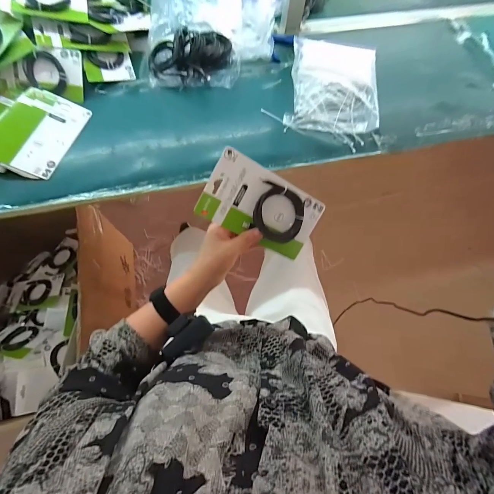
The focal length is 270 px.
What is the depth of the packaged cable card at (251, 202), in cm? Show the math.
Endpoints: (209, 177), (312, 231)
Physical span: about 16.9 cm
Span in pixels = sqrt((312 - 209)^2 + (231 - 177)^2) = 116 px
Distance = focal length * physical span / span in pixels = 270 * 16.9 / 116 = 39.3 cm
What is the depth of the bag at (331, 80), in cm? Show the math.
Endpoints: (331, 42), (331, 133)
Physical span: about 20.8 cm
Span in pixels = 133 - 42 = 91 px
Distance = focal length * physical span / span in pixels = 270 * 20.8 / 91 = 61.7 cm
